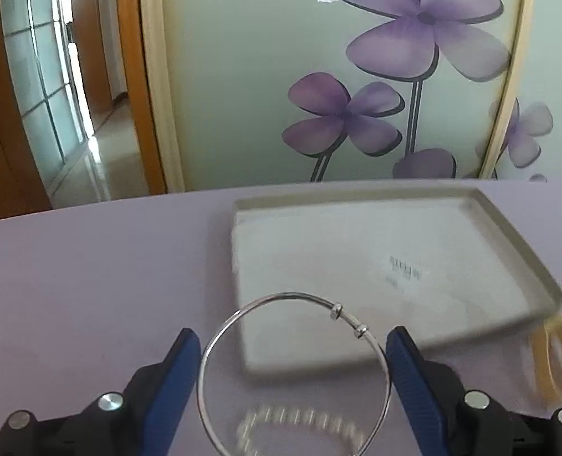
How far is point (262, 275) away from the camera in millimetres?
296

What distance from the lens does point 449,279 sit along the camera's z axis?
294 millimetres

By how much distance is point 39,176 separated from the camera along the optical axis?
60.03 inches

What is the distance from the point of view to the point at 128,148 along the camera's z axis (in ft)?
7.73

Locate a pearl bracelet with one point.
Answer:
[296,441]

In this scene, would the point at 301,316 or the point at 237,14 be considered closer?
the point at 301,316

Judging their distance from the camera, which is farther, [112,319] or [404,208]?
[404,208]

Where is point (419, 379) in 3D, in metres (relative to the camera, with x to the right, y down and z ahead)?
(0.038, 0.041, 0.081)

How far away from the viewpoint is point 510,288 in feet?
0.93

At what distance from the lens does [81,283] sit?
290 mm

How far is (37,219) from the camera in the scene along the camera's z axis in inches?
14.66

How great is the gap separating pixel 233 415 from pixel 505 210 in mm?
418

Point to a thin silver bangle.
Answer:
(207, 369)

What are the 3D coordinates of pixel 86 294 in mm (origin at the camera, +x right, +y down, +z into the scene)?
(-185, 60, 280)

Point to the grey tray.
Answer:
(502, 225)

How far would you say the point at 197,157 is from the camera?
73.6cm

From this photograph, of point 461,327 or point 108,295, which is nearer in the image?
point 461,327

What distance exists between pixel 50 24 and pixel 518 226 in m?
2.67

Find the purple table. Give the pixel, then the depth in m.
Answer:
[75, 288], 0.285 m

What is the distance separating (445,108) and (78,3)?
3.36 meters

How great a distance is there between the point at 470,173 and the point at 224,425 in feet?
3.01
